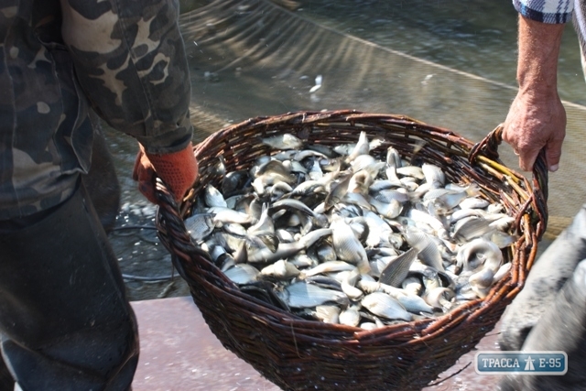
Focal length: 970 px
The picture puts the orange work glove located at column 167, row 171 at a depth of 1.37 metres.
Along the camera's viewing axis, the small silver fish located at column 310, row 296 is 1.46 metres out.
The point at column 214, row 276 lies at roughly 1.36 metres from the camera.
In this photo, of the point at column 52, row 153 and the point at column 262, row 174, the more distant one is the point at column 262, row 174.
Checking the point at column 128, row 92 against the basket handle located at column 534, row 186, the farther from the camera turns out to be the basket handle located at column 534, row 186.
